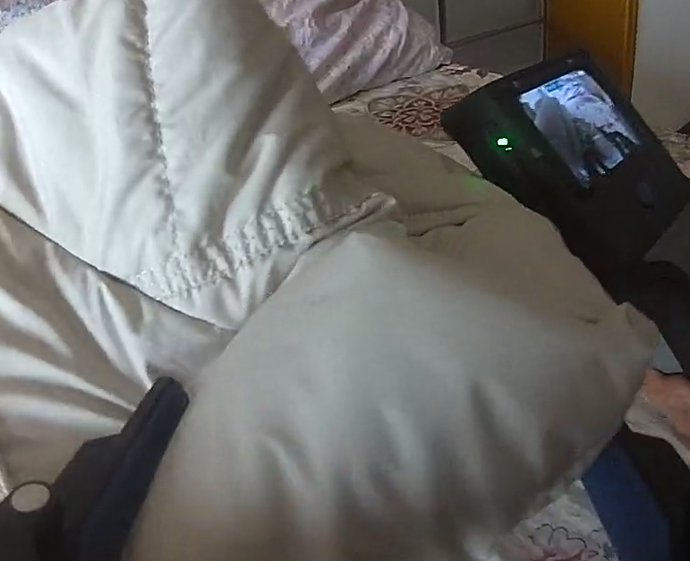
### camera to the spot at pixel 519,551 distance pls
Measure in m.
About 0.195 m from the camera.

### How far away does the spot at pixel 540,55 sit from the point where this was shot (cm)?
156.3 cm, roughly.

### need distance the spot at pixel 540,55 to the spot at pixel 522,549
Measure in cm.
Around 168.8 cm.

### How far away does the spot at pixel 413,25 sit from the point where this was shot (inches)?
About 24.0 in from the camera.

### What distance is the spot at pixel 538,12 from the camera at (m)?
About 1.470 m.

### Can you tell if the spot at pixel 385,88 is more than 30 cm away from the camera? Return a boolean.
True

